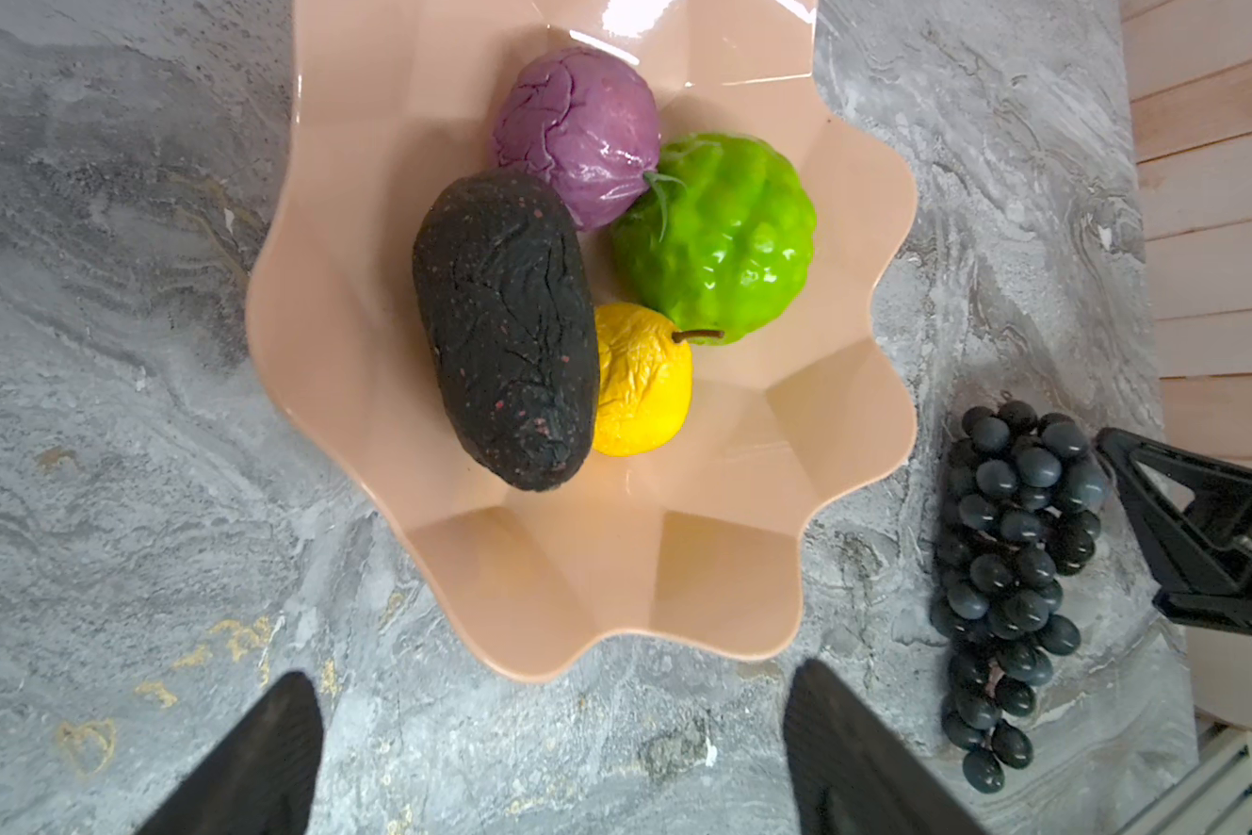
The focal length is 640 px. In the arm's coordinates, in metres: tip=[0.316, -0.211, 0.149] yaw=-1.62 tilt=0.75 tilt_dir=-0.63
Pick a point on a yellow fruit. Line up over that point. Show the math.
Yellow fruit: pixel (648, 366)
Where the gripper would land: (357, 556)
Offset right in the picture ≈ 0.078 m
Offset up in the picture ≈ 0.058 m
Picture right, in the arm's axes = (cos(yaw), sin(yaw)) = (cos(-1.62), sin(-1.62)) = (-0.049, -0.999)
Picture up, in the arm's axes = (-sin(yaw), cos(yaw)) = (0.999, -0.049)
Move = offset right × picture right + offset up × picture up = 0.078 × (-0.049, -0.999) + 0.058 × (0.999, -0.049) = (0.054, -0.081) m
Target = tip + move = (0.316, -0.211) + (0.054, -0.081) = (0.370, -0.292) m
Distance to move = √(0.054² + (-0.081)²) = 0.097 m
Lined up before the move (within 0.02 m)? 0.097 ≥ 0.02, so no
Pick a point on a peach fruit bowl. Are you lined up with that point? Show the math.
Peach fruit bowl: pixel (660, 547)
Where the gripper would land: (357, 556)
Offset right in the picture ≈ 0.099 m
Offset up in the picture ≈ 0.000 m
Picture right, in the arm's axes = (cos(yaw), sin(yaw)) = (cos(-1.62), sin(-1.62)) = (-0.049, -0.999)
Picture up, in the arm's axes = (-sin(yaw), cos(yaw)) = (0.999, -0.049)
Move = offset right × picture right + offset up × picture up = 0.099 × (-0.049, -0.999) + 0.000 × (0.999, -0.049) = (-0.005, -0.099) m
Target = tip + move = (0.316, -0.211) + (-0.005, -0.099) = (0.311, -0.310) m
Distance to move = √((-0.005)² + (-0.099)²) = 0.099 m
Lined up (within 0.02 m)? 0.099 ≥ 0.02, so no
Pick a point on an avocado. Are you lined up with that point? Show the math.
Avocado: pixel (497, 260)
Where the gripper would land: (357, 556)
Offset right in the picture ≈ 0.021 m
Offset up in the picture ≈ 0.082 m
Picture right, in the arm's axes = (cos(yaw), sin(yaw)) = (cos(-1.62), sin(-1.62)) = (-0.049, -0.999)
Picture up, in the arm's axes = (-sin(yaw), cos(yaw)) = (0.999, -0.049)
Move = offset right × picture right + offset up × picture up = 0.021 × (-0.049, -0.999) + 0.082 × (0.999, -0.049) = (0.081, -0.025) m
Target = tip + move = (0.316, -0.211) + (0.081, -0.025) = (0.397, -0.236) m
Distance to move = √(0.081² + (-0.025)²) = 0.085 m
Lined up (within 0.02 m)? 0.085 ≥ 0.02, so no
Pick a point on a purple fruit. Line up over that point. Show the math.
Purple fruit: pixel (579, 111)
Where the gripper would land: (357, 556)
Offset right in the picture ≈ 0.051 m
Offset up in the picture ≈ 0.132 m
Picture right, in the arm's axes = (cos(yaw), sin(yaw)) = (cos(-1.62), sin(-1.62)) = (-0.049, -0.999)
Picture up, in the arm's axes = (-sin(yaw), cos(yaw)) = (0.999, -0.049)
Move = offset right × picture right + offset up × picture up = 0.051 × (-0.049, -0.999) + 0.132 × (0.999, -0.049) = (0.129, -0.057) m
Target = tip + move = (0.316, -0.211) + (0.129, -0.057) = (0.445, -0.268) m
Distance to move = √(0.129² + (-0.057)²) = 0.141 m
Lined up before the move (within 0.02 m)? 0.141 ≥ 0.02, so no
